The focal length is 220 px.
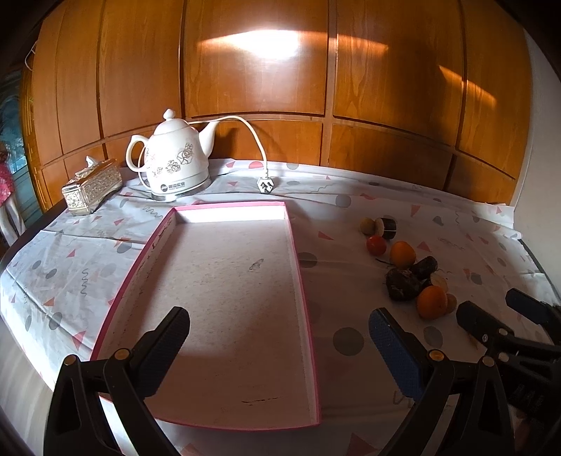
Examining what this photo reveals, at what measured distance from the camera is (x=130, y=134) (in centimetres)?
51.0

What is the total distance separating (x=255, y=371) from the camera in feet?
0.504

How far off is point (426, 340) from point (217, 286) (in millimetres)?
238

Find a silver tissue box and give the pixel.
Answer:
(91, 186)

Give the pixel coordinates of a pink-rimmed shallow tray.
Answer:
(302, 281)

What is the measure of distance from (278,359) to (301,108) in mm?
510

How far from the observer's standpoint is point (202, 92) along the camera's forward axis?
0.432 metres

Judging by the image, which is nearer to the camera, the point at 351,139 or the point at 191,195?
the point at 191,195

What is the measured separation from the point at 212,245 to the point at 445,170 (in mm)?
633

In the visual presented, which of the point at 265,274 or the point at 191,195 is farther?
the point at 191,195

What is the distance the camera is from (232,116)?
1.431ft

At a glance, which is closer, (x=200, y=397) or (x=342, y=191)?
(x=200, y=397)

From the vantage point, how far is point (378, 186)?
0.492 metres

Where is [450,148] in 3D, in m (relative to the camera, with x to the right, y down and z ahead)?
(0.483, -0.269, 0.415)

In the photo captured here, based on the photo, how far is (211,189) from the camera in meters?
0.450

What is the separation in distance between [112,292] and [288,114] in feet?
1.675

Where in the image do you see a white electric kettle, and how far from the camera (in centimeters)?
(174, 168), 38.4 centimeters

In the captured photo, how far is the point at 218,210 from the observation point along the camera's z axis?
1.080 feet

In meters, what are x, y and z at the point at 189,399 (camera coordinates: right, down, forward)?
(-0.071, 0.123, 0.128)

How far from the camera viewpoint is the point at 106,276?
233 mm
